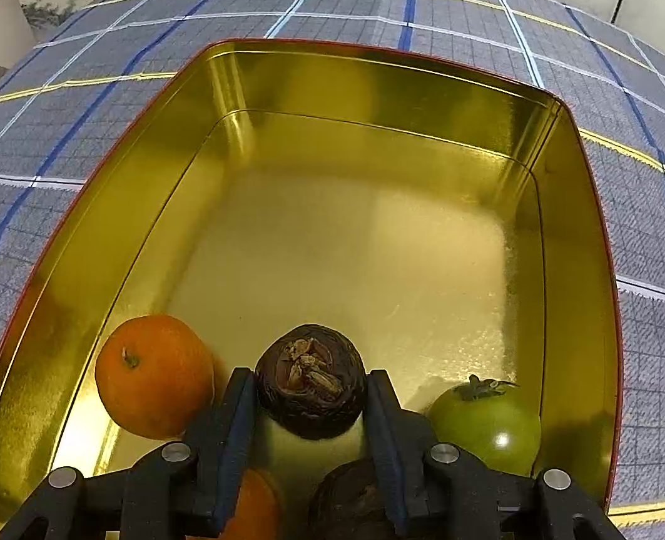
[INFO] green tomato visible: yes
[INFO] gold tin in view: yes
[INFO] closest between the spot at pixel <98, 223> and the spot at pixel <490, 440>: the spot at pixel <490, 440>
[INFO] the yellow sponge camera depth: no yellow sponge in this image
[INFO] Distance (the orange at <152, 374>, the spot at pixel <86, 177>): 149 mm
